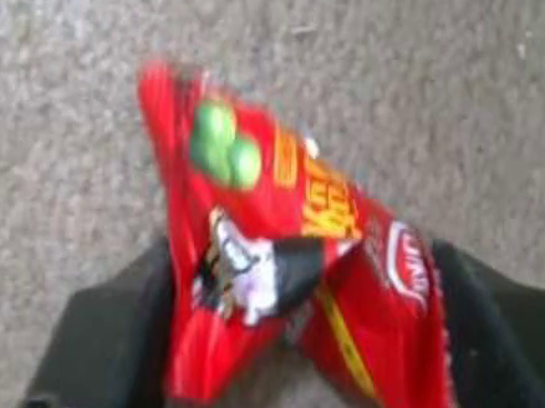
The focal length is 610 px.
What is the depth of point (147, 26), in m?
0.140
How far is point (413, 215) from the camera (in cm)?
13.7
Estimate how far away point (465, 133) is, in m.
0.140
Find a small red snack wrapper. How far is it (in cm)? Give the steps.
Pixel: (284, 249)
Endpoints: (173, 269), (426, 246)
Span in the image = sqrt((426 - 173)^2 + (269 - 246)^2) = 254 px
True span: about 5.1 cm
Distance from the camera = focal length * true span / span in the image = 610 * 5.1 / 254 = 12.2 cm
